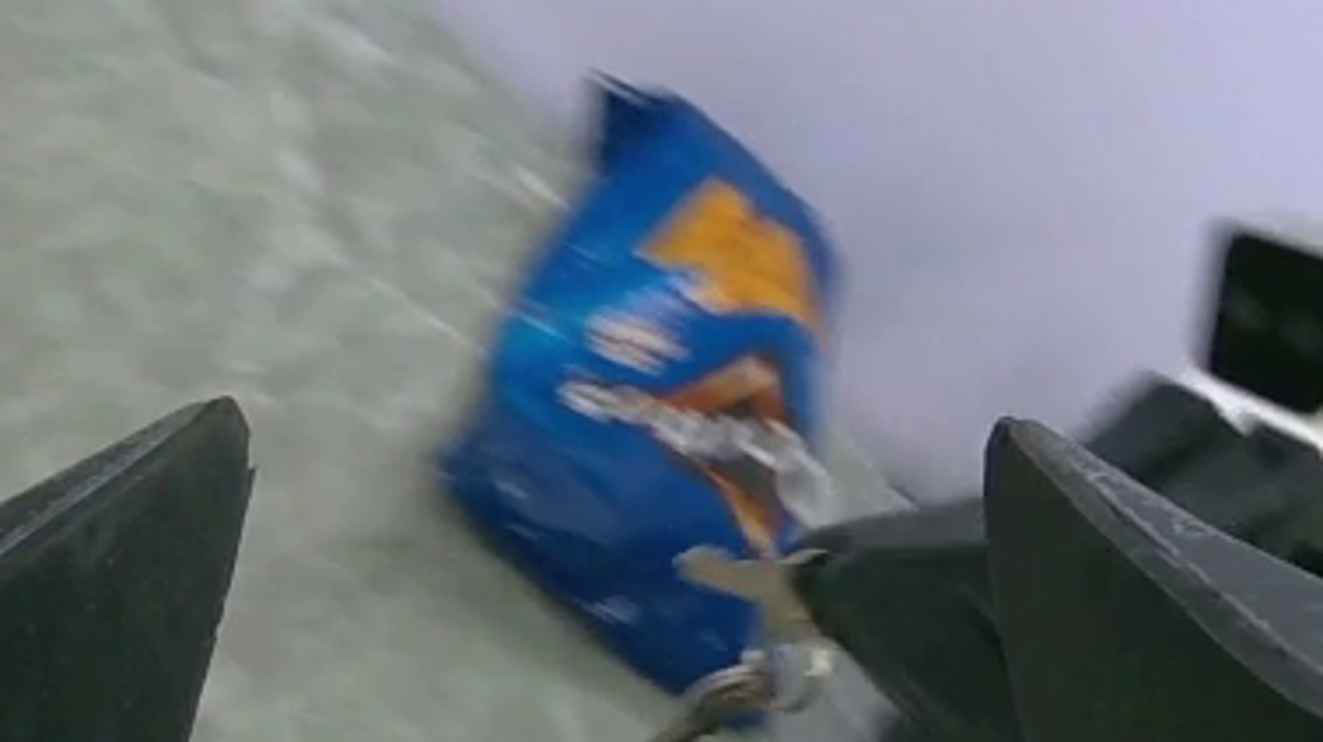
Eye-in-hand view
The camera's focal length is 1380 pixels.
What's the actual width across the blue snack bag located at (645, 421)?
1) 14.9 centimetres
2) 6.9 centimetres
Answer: 1) 14.9 centimetres
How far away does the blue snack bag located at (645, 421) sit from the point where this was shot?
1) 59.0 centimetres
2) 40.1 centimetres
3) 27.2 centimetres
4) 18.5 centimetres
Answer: 1) 59.0 centimetres
